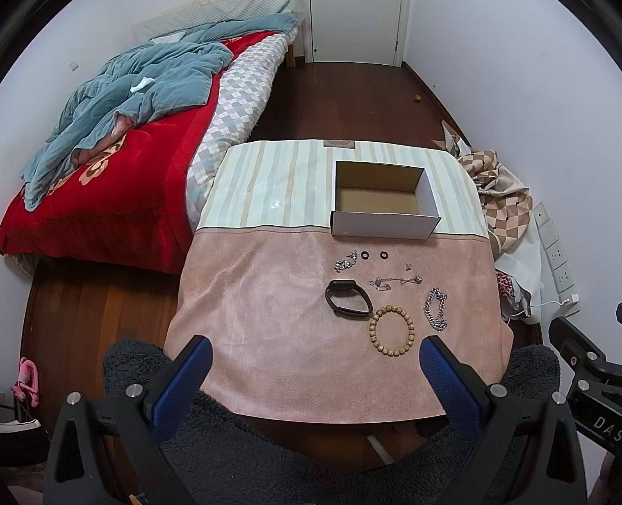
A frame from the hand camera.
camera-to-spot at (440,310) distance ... 35.7cm
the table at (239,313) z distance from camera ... 37.0cm
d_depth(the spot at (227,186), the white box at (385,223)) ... 11.2cm
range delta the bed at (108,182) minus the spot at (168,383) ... 40.8cm
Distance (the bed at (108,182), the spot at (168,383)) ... 67.0cm
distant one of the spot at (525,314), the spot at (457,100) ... the spot at (457,100)
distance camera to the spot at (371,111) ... 138.3cm
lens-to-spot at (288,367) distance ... 33.0cm
